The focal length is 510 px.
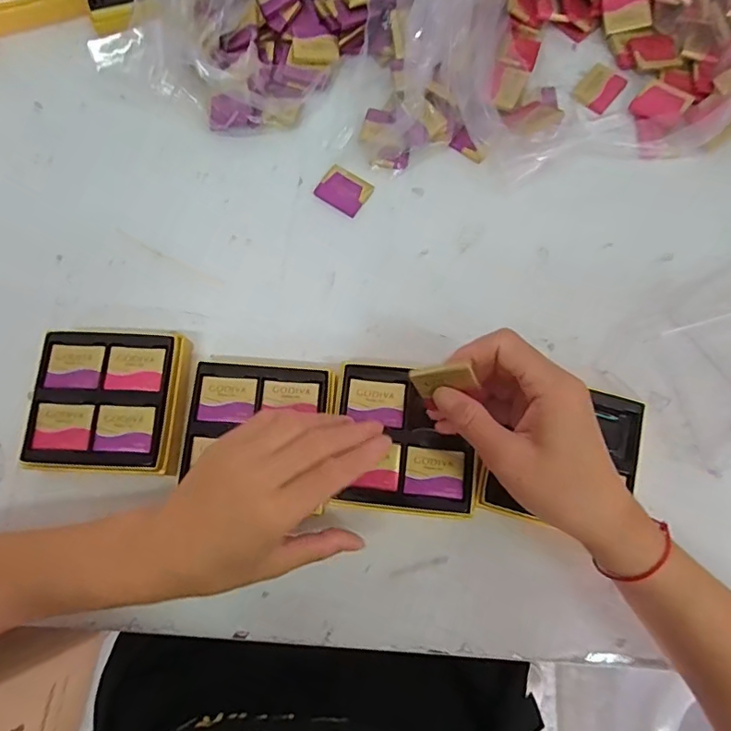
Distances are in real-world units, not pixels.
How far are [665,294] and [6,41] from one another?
60.2cm

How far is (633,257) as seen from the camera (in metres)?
0.40

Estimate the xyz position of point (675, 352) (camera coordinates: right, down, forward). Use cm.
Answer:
(22.7, -1.0, 37.5)

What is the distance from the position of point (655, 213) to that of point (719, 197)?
0.06m

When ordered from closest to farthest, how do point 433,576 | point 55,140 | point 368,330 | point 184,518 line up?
point 184,518, point 433,576, point 368,330, point 55,140

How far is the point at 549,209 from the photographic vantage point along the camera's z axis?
0.41 m

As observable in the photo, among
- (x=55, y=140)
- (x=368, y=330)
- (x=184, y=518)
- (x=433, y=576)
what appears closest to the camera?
(x=184, y=518)

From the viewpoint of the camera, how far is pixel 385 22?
428mm

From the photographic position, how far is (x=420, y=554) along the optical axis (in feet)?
1.15

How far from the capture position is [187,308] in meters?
0.40

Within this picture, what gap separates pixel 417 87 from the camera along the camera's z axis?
37.7 cm

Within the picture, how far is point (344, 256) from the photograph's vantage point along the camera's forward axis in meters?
0.41

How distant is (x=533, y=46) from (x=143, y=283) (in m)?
0.38

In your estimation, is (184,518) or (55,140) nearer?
(184,518)

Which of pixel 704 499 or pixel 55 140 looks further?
pixel 55 140

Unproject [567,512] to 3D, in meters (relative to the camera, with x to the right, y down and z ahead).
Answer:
(0.103, 0.075, 0.261)

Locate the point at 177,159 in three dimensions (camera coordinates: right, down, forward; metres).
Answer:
(-0.158, -0.173, 0.430)

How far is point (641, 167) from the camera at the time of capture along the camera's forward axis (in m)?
0.43

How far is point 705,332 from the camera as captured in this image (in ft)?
1.23

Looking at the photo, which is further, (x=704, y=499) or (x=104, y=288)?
(x=104, y=288)

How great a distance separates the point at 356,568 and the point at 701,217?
0.38 m

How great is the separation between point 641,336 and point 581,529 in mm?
188

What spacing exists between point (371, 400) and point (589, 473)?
0.470ft
